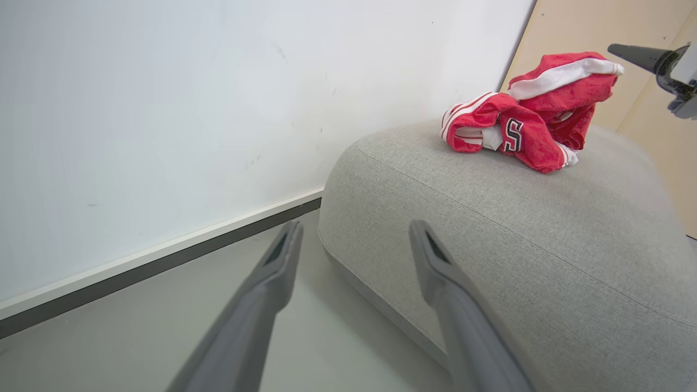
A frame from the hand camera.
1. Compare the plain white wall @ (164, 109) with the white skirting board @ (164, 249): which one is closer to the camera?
plain white wall
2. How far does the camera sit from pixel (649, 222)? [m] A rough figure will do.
0.34
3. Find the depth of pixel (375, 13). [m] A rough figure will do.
0.62
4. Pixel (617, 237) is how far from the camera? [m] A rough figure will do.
0.31
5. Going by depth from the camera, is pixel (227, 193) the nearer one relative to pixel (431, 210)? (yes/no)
no
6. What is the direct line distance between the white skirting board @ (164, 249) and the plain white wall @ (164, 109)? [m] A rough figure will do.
0.28
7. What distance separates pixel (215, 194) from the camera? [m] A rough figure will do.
0.56
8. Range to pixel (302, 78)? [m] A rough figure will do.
0.58
